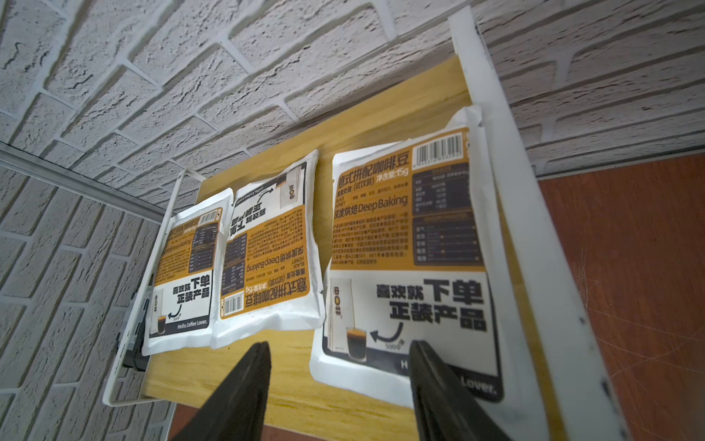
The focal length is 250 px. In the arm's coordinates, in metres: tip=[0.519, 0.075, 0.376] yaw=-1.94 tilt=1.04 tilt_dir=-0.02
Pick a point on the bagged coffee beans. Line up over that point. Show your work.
Bagged coffee beans: at (266, 248)
Where the gripper would land: (365, 357)
Offset right in the picture ≈ -0.075 m
Offset up in the picture ≈ 0.063 m
Picture right, in the arm's axes = (cos(yaw), sin(yaw)) = (cos(-1.94), sin(-1.94)) = (-0.361, -0.933)
Picture up, in the arm's axes = (-sin(yaw), cos(yaw)) = (0.933, -0.361)
Move = offset right × picture right + offset up × picture up = -0.075 × (-0.361, -0.933) + 0.063 × (0.933, -0.361) = (0.086, 0.047) m
Target = tip + move = (0.519, 0.075) + (0.086, 0.047) = (0.605, 0.122) m
Distance to move = √(0.086² + 0.047²) = 0.098 m
Lined up to begin with (within 0.02 m)? 0.098 ≥ 0.02, so no
